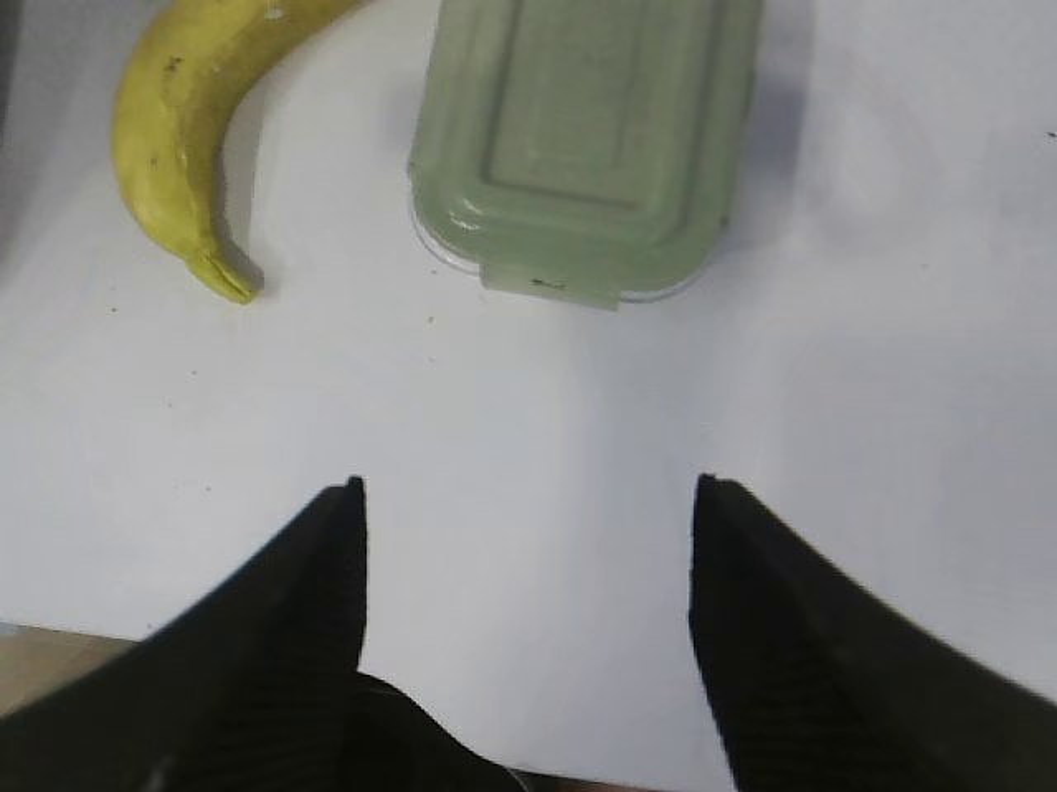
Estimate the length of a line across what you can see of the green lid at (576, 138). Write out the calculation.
Actual size ≈ 10.3 cm
Edges: (421, 116), (736, 161)
Apparent size = √((736 - 421)² + (161 - 116)²) = 318 px
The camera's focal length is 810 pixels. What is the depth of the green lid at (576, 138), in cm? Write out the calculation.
Distance from the camera = focal length · actual size / apparent size = 810 · 10.3 / 318 = 26.2 cm
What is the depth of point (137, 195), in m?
0.297
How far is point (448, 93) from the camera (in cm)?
26.4
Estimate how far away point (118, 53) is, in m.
0.340
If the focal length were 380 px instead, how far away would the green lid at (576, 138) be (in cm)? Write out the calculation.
Distance from the camera = focal length · actual size / apparent size = 380 · 10.3 / 318 = 12.3 cm
